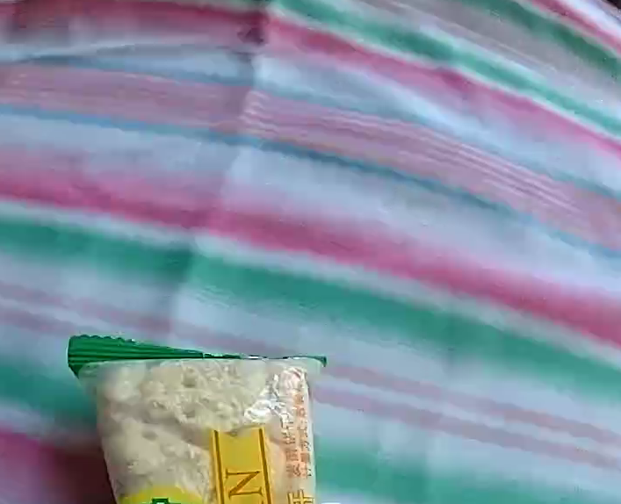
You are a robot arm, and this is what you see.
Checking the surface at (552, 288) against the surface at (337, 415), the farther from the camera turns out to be the surface at (552, 288).
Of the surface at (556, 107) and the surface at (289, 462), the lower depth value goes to the surface at (289, 462).
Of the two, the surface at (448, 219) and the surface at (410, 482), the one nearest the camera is the surface at (410, 482).
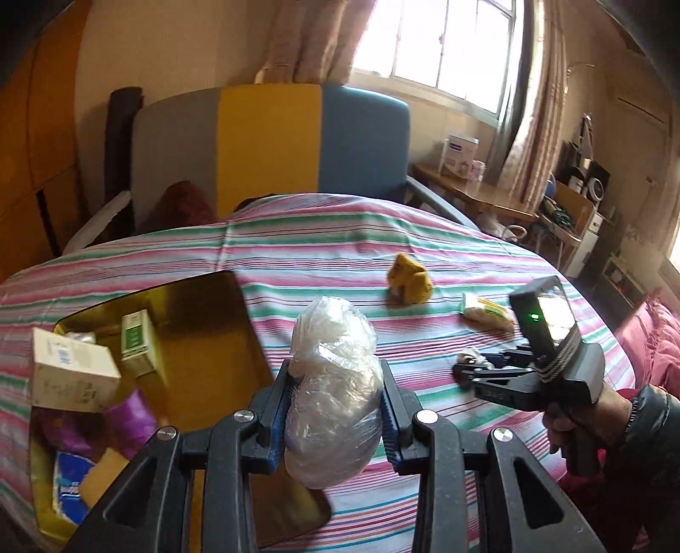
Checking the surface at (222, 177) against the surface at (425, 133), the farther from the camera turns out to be the surface at (425, 133).
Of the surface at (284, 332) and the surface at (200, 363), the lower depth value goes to the surface at (200, 363).
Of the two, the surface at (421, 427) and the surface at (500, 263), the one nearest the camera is the surface at (421, 427).
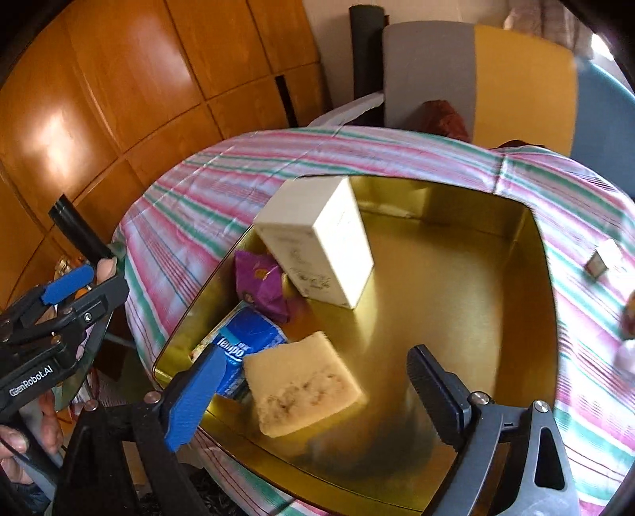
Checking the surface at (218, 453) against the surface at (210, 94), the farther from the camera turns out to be the surface at (210, 94).
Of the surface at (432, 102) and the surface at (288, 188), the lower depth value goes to the surface at (288, 188).
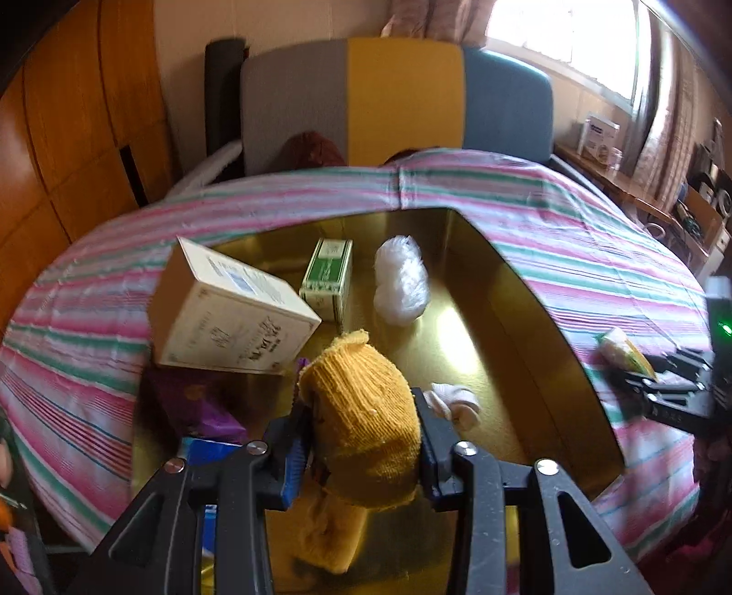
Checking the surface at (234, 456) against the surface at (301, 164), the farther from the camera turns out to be the surface at (301, 164).
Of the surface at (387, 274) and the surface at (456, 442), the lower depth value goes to the surface at (456, 442).
